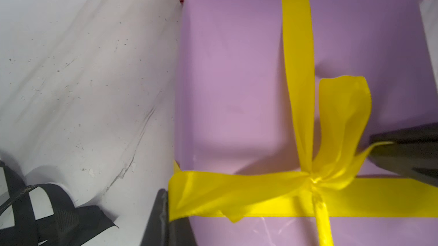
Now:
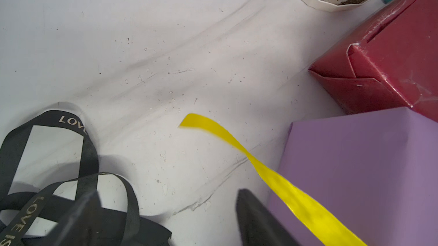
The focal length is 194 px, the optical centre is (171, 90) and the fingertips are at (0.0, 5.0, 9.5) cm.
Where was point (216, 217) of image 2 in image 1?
[144, 171]
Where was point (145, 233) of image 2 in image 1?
[84, 220]
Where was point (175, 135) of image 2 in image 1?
[83, 122]
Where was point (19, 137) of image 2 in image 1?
out of view
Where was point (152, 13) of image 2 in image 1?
[23, 24]
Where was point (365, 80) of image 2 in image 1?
out of view
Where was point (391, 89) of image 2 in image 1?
out of view
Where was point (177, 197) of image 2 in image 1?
[104, 174]
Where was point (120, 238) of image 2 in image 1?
[58, 239]
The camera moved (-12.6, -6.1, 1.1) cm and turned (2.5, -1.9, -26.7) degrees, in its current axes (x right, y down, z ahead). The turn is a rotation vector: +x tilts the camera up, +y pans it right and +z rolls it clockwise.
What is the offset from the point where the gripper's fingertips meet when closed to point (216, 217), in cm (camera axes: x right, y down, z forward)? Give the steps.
In image 1: (144, 171)
Lens distortion: small
Without the rotation = (144, 171) rotated by (-2.5, 1.9, 26.7) degrees = (114, 161)
Shift in x = 114 - 216 = -102 px
Pixels from centre = 114 - 171 = -57 px
Depth = (focal length * move right - pixels from centre * move ahead) / shift = (194 * (-12.6) - (-57) * 1.1) / (-102) = (-2444.4 - (-62.7)) / (-102) = -2381.7 / (-102) = 23.3 cm
Right of the camera ~ 5.5 cm
Down from the camera ~ 14.3 cm
Offset = (right, down, depth) - fingertips = (5.5, 14.3, 23.3) - (0.0, 5.0, 9.5) = (5.5, 9.3, 13.8) cm
Between the fingers? no
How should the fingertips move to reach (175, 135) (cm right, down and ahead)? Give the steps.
In image 1: (83, 122)
Lens distortion: small
Without the rotation = (83, 122) rotated by (-2.5, 1.9, 26.7) degrees = (83, 89)
Shift in x = 83 - 175 = -92 px
Pixels from centre = 83 - 171 = -88 px
Depth = (focal length * move right - pixels from centre * move ahead) / shift = (194 * (-12.6) - (-88) * 1.1) / (-92) = (-2444.4 - (-96.8)) / (-92) = -2347.6 / (-92) = 25.5 cm
Right of the camera ~ 0.5 cm
Down from the camera ~ 5.6 cm
Offset = (right, down, depth) - fingertips = (0.5, 5.6, 25.5) - (0.0, 5.0, 9.5) = (0.5, 0.6, 16.0) cm
Between the fingers? no
